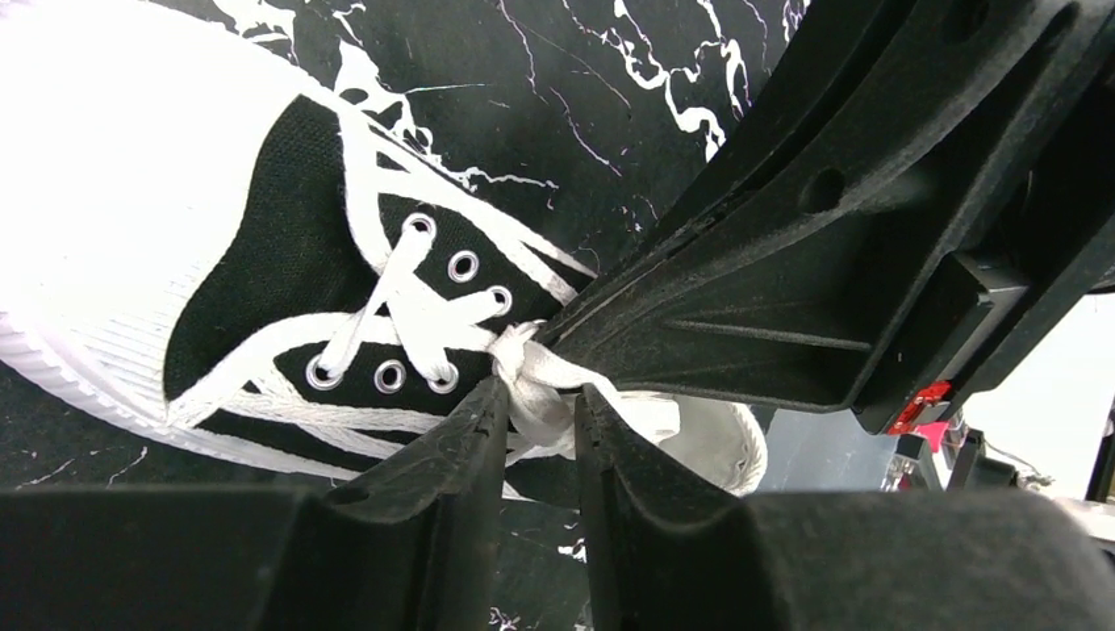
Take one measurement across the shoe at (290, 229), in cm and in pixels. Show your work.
True size ≈ 8.8 cm
Opposite edges: (196, 451), (345, 101)
Size in the image = √((345 − 196)² + (451 − 101)²) = 380 px
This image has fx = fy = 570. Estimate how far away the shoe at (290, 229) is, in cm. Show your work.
Distance from the camera = focal length × true size / size in the image = 570 × 8.8 / 380 = 13.2 cm
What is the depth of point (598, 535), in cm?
9.3
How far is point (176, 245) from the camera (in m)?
0.111
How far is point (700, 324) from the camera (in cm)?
13.4
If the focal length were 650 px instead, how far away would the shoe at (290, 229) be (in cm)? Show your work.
Distance from the camera = focal length × true size / size in the image = 650 × 8.8 / 380 = 15.1 cm
